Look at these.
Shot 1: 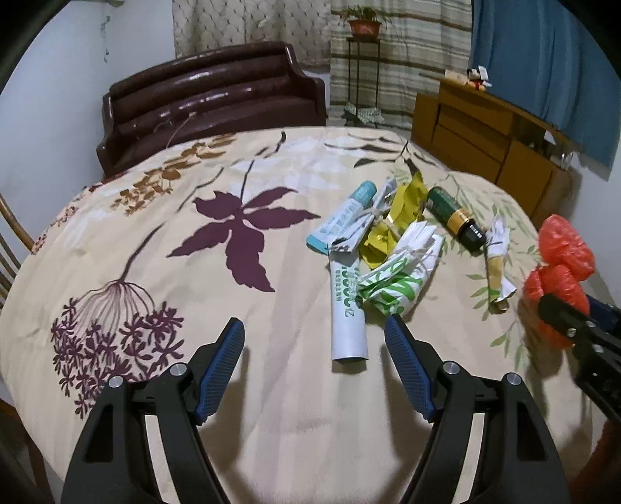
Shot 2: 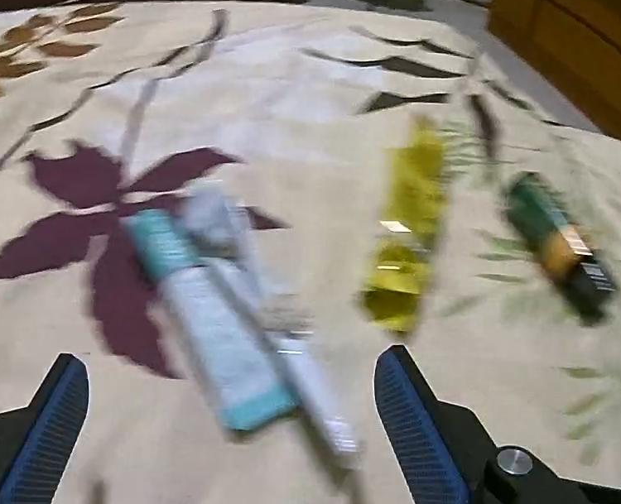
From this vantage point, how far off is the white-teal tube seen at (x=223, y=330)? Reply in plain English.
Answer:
I'd say 16.4 centimeters.
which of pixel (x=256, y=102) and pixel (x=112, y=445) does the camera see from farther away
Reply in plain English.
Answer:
I'd go with pixel (x=256, y=102).
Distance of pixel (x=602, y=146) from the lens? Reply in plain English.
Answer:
Roughly 29.2 centimeters from the viewpoint.
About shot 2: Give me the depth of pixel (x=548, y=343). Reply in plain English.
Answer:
I'd estimate 18.6 centimeters.
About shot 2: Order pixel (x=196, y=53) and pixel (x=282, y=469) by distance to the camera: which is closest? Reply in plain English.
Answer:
The nearer one is pixel (x=282, y=469).
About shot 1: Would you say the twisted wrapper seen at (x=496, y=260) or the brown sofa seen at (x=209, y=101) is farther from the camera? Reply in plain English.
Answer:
The brown sofa is deeper.
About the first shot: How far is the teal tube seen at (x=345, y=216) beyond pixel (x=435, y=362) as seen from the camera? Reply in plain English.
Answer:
That's about 11.0 centimeters.
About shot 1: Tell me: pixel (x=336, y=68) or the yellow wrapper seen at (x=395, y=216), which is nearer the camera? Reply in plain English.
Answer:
Looks like the yellow wrapper seen at (x=395, y=216).
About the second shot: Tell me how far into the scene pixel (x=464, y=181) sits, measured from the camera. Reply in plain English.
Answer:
Pixel (x=464, y=181) sits about 24.8 centimeters away.
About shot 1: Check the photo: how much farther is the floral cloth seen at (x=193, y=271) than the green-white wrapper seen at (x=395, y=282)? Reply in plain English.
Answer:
Close to 3.2 centimeters.
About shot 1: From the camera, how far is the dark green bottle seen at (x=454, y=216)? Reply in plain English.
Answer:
It's roughly 18.1 centimeters from the lens.
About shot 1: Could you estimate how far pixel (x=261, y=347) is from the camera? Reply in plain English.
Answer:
Approximately 12.8 centimeters.
